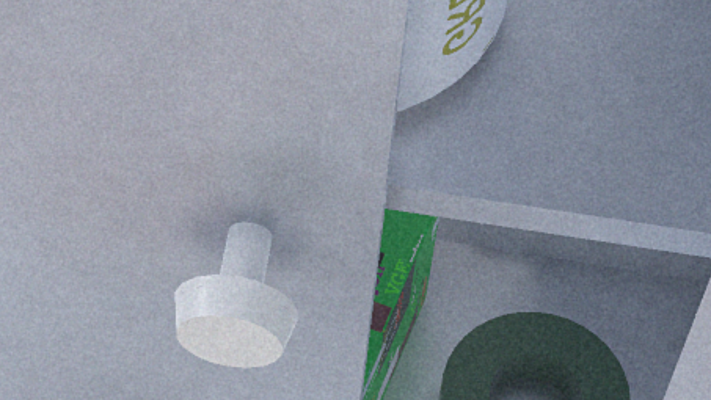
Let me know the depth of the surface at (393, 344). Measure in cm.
about 76.5 centimeters
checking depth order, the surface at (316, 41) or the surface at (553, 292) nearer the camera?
the surface at (316, 41)
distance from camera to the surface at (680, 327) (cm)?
about 81.8 centimeters
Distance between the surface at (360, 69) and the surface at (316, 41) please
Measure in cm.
about 1.2 centimeters
